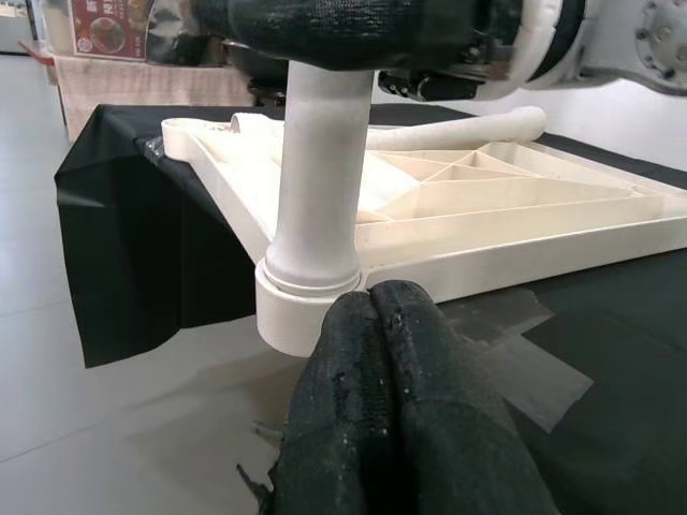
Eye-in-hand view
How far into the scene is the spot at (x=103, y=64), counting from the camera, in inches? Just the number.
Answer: 43.5
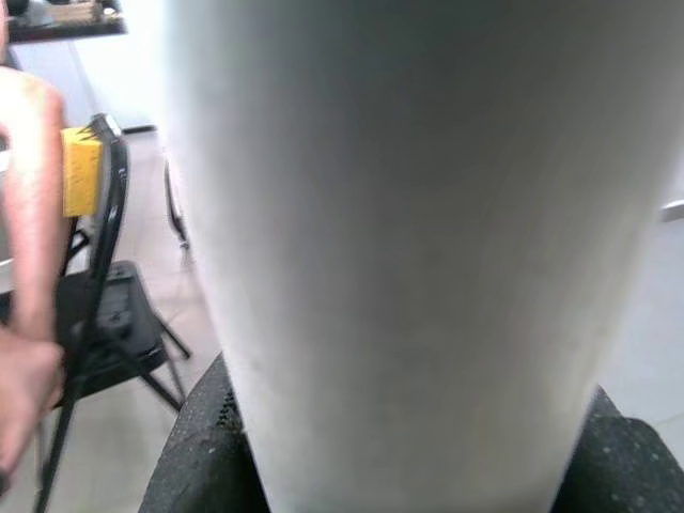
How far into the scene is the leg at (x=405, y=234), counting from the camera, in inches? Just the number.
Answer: 2.0
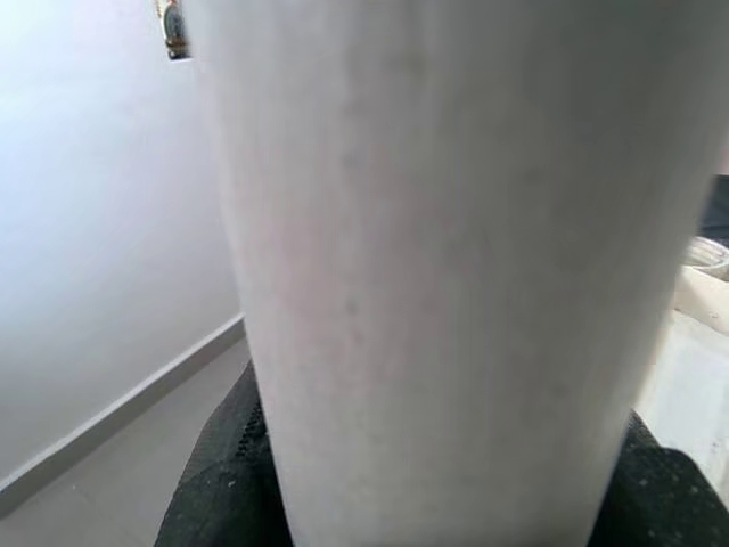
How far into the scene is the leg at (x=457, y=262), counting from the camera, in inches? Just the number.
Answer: 1.9
